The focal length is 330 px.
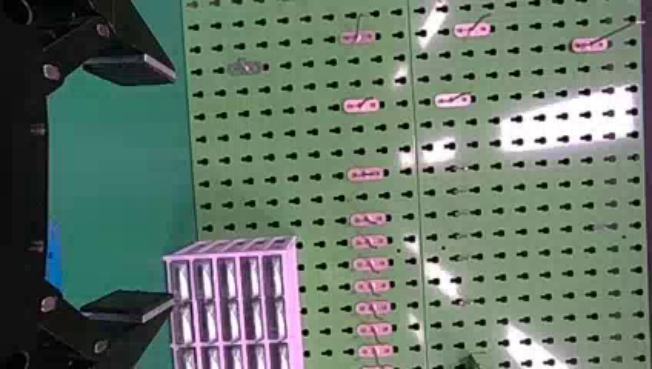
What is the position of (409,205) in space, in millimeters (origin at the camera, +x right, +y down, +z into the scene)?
(187, 41, 731)

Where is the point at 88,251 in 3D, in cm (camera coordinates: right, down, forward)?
(-29.4, 8.0, 40.9)

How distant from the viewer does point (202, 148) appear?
0.733 meters

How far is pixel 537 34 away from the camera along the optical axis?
2.340 feet

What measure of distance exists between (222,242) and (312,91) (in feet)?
1.244

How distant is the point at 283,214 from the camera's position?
2.414 feet

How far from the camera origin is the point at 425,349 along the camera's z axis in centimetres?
74.1

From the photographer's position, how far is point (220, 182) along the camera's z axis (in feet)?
2.418

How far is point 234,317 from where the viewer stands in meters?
0.586

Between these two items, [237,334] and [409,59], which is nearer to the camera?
[237,334]

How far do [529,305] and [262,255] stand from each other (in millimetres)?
602

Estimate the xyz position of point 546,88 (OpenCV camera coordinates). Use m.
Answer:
(0.483, -0.214, 0.717)

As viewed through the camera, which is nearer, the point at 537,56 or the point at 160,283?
the point at 160,283

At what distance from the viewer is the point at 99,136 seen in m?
0.437

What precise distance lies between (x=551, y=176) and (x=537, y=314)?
31.0cm

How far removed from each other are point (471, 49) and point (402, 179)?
0.318 meters

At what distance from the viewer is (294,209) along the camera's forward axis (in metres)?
0.735

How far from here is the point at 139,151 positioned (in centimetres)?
53.0

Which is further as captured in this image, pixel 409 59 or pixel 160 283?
pixel 409 59

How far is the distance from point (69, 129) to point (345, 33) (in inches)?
21.59

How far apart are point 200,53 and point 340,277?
0.585 metres
